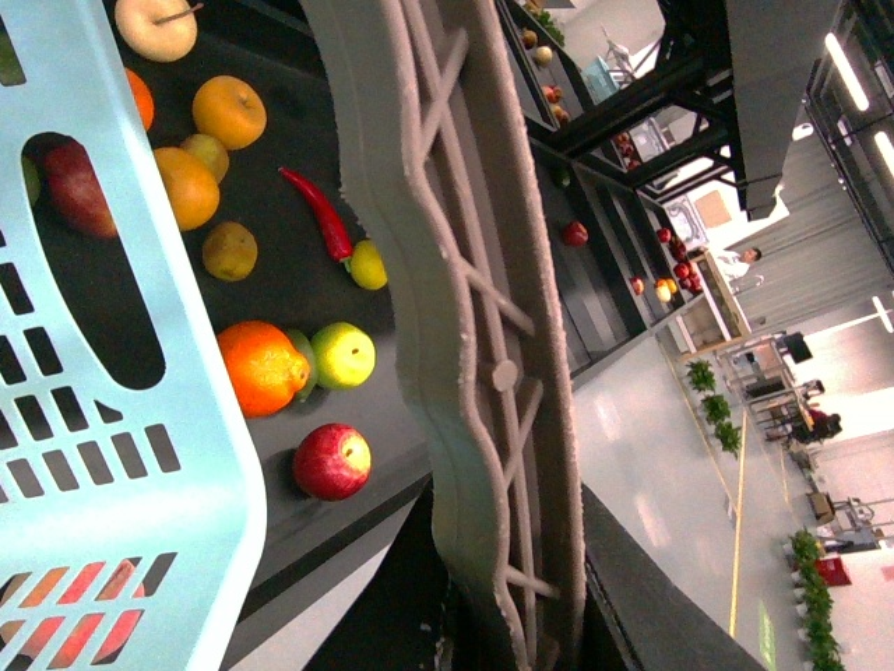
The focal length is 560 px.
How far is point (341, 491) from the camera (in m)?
0.56
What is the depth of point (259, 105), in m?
0.65
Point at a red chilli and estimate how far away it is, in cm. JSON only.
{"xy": [340, 248], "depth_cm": 73.5}
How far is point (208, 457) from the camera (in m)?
0.24
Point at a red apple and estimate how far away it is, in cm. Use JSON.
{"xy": [333, 460], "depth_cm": 55.4}
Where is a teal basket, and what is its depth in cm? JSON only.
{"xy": [116, 474], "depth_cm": 22.9}
